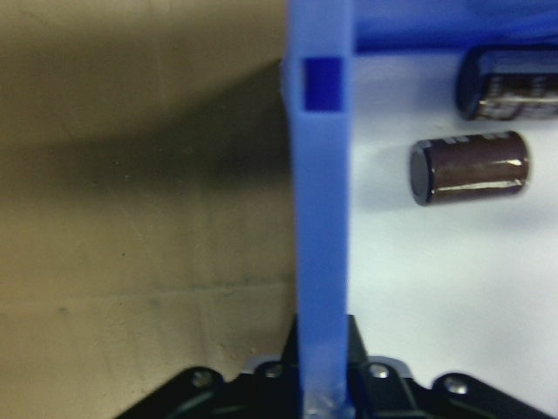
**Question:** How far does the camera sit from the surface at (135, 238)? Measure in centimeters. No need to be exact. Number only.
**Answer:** 24

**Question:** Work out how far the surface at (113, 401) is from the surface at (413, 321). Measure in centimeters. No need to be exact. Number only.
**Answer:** 21

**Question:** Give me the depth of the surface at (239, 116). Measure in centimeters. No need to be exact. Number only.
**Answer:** 22

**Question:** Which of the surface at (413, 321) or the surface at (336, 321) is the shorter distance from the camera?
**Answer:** surface at (336, 321)

